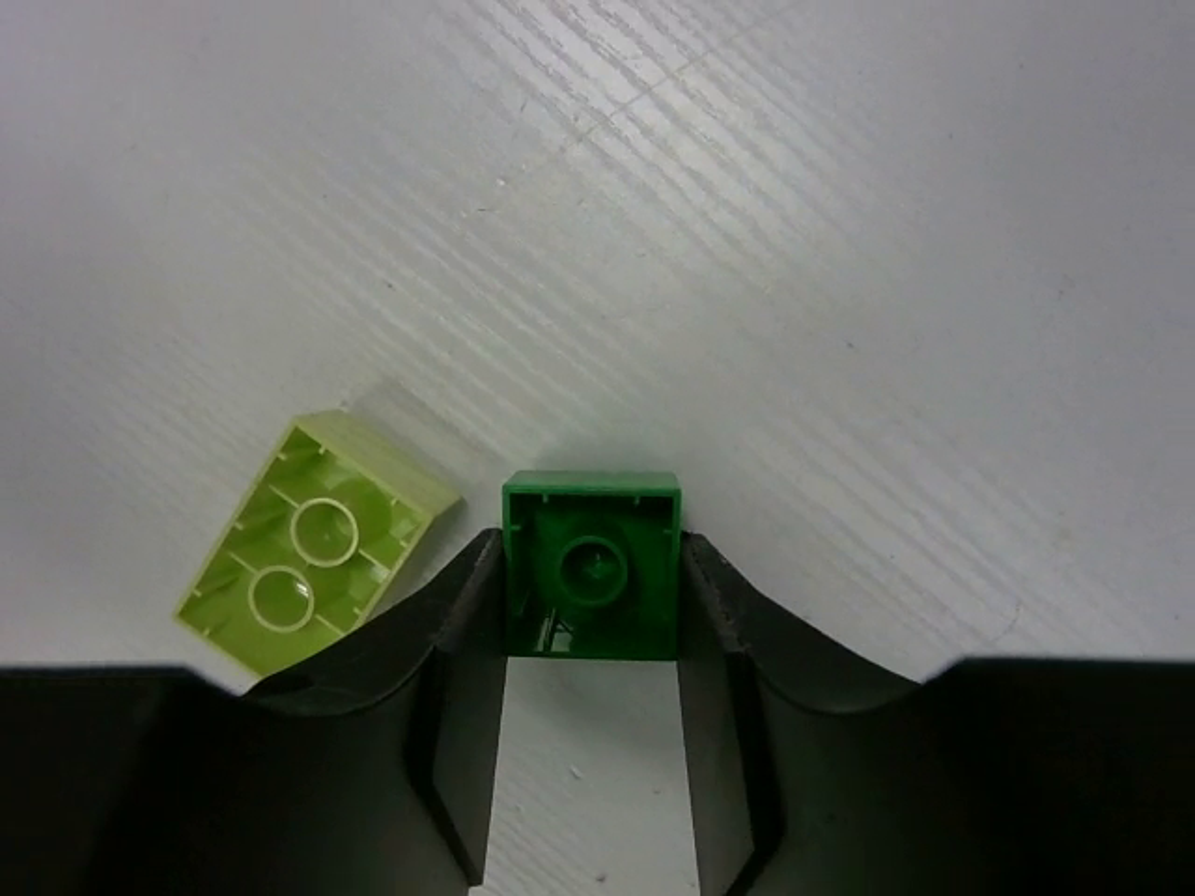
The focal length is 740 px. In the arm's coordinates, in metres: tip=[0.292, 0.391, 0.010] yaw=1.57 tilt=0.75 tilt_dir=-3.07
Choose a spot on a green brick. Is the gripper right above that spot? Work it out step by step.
Green brick: pixel (338, 508)
Where the gripper would land: (591, 548)
Offset right in the image ≈ -0.047 m
Offset up in the image ≈ 0.010 m
Image right, in the arm's axes = (cos(yaw), sin(yaw)) = (cos(1.57), sin(1.57)) = (0.001, 1.000)
Image up, in the arm's axes = (-sin(yaw), cos(yaw)) = (-1.000, 0.001)
Move = offset right × image right + offset up × image up = -0.047 × (0.001, 1.000) + 0.010 × (-1.000, 0.001) = (-0.010, -0.047) m
New position = tip + move = (0.292, 0.391) + (-0.010, -0.047) = (0.282, 0.344) m
Length of the move = √((-0.010)² + (-0.047)²) = 0.048 m
Lined up (within 0.02 m)? 0.048 ≥ 0.02, so no
